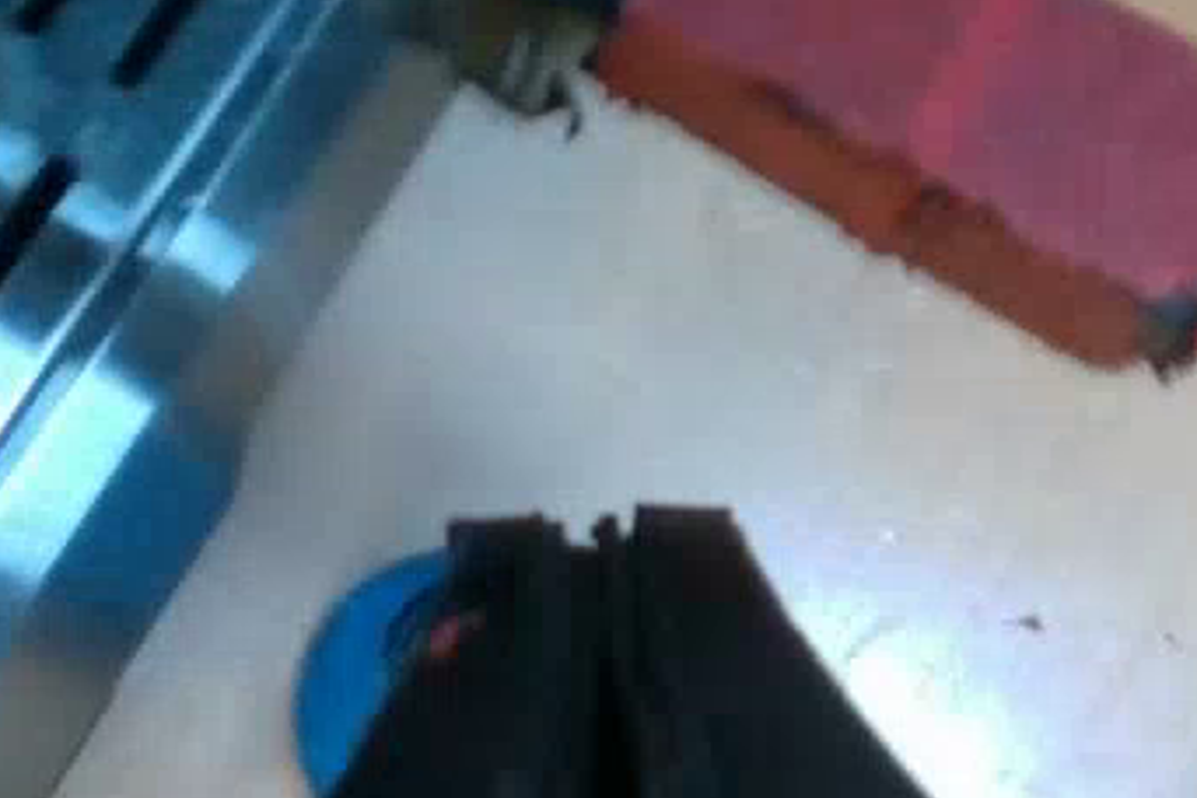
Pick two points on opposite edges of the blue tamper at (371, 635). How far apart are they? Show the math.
Actual size ≈ 3.5 cm
Edge pixels: (297, 754), (425, 550)
Size in pixels = √((425 − 297)² + (754 − 550)²) = 241 px
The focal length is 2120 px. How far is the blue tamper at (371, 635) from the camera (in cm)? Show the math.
Depth = focal length × actual size / size in pixels = 2120 × 3.5 / 241 = 30.8 cm
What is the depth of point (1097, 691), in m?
0.33
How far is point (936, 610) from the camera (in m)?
0.33
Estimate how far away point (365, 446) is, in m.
0.33
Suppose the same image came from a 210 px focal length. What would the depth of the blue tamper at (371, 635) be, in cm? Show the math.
Depth = focal length × actual size / size in pixels = 210 × 3.5 / 241 = 3.0 cm
